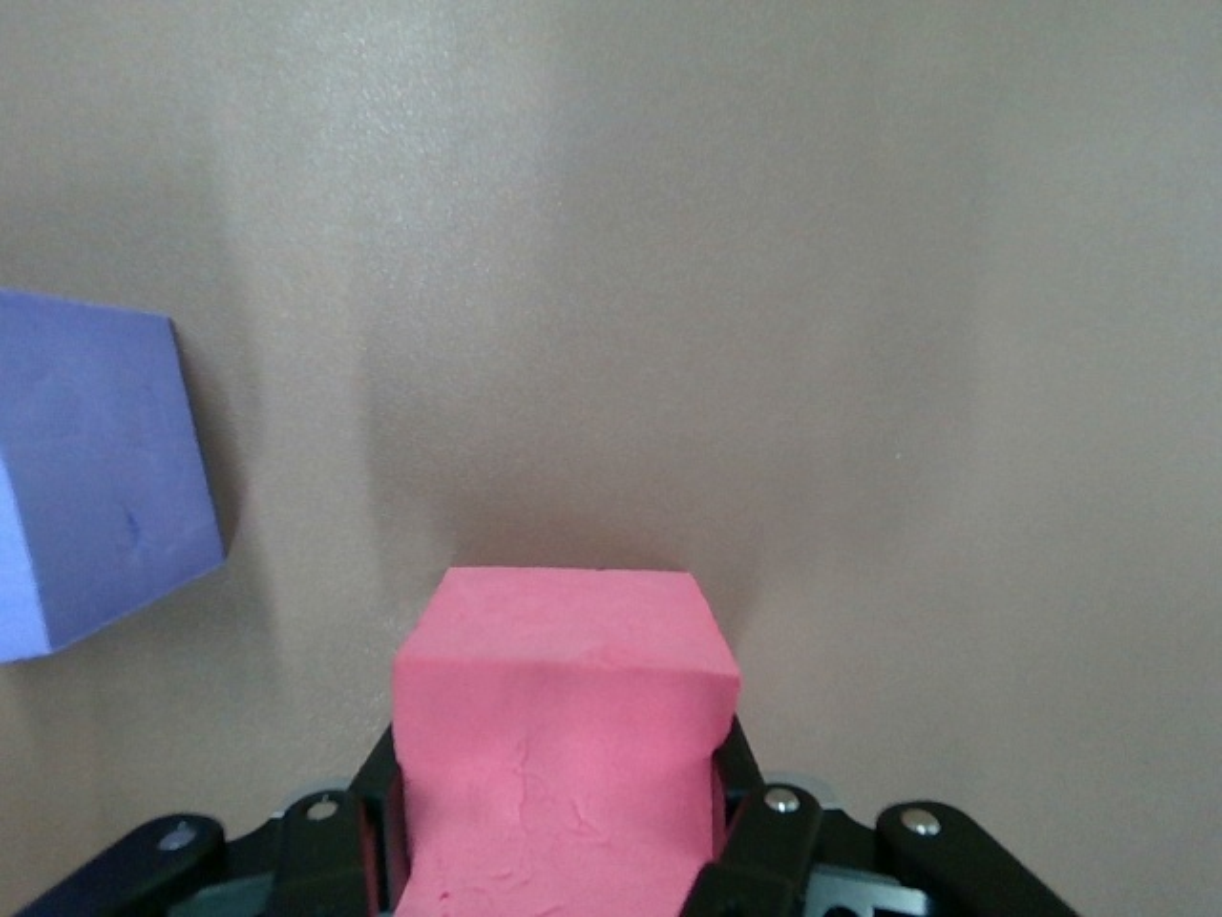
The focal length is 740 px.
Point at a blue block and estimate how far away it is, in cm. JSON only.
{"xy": [107, 520], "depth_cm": 13.5}
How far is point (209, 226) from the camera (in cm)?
16.8
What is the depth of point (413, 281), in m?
0.17
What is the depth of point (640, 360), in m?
0.18
